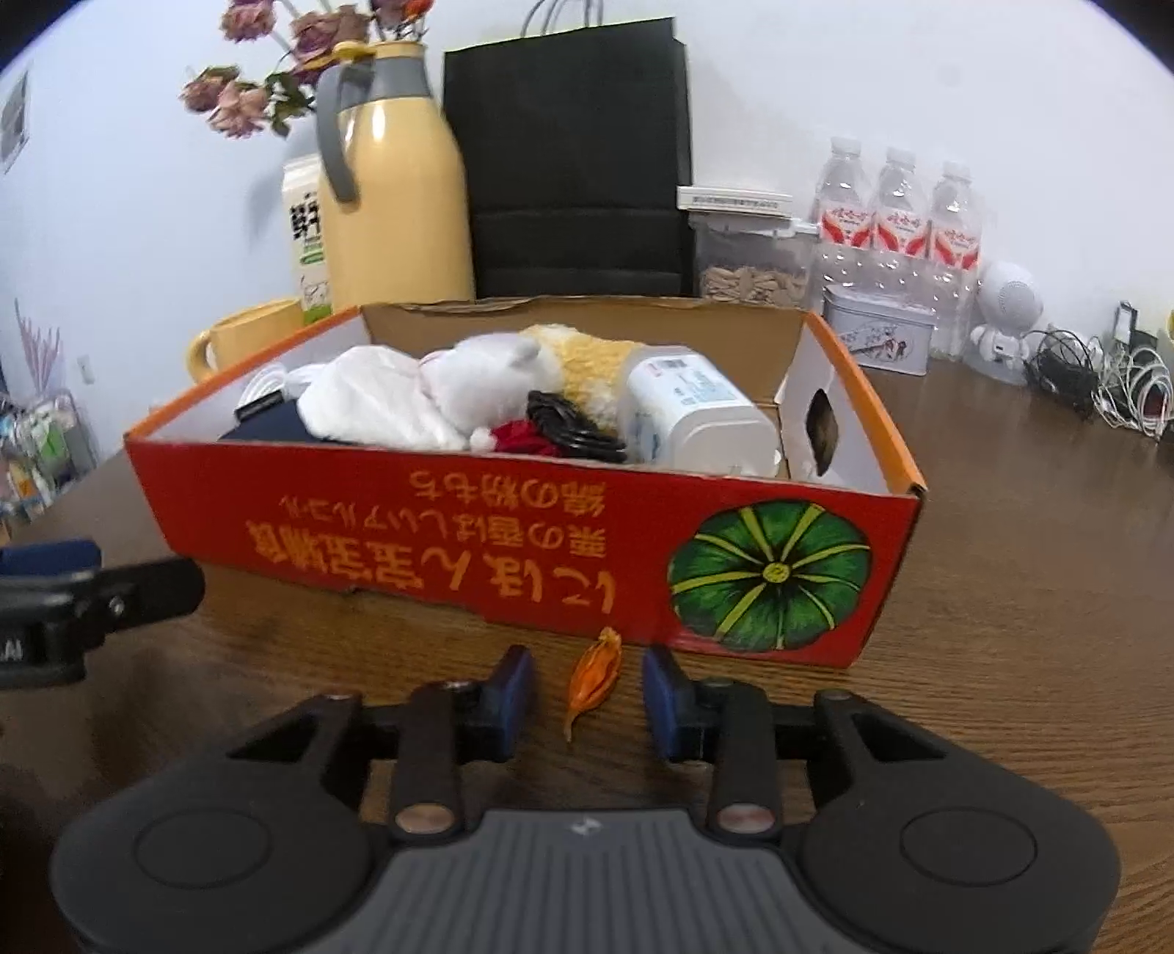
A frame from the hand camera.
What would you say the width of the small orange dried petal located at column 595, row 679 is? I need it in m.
Looks like 0.013 m.

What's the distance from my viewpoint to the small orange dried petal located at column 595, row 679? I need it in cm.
About 16.0 cm from the camera.

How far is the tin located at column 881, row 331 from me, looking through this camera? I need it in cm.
42.0 cm or so.

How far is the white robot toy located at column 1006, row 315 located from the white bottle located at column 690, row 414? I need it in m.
Best guess: 0.509 m.

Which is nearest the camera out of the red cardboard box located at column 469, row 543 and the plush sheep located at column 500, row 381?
Should be the red cardboard box.

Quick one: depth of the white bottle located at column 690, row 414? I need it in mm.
It's 183 mm away.

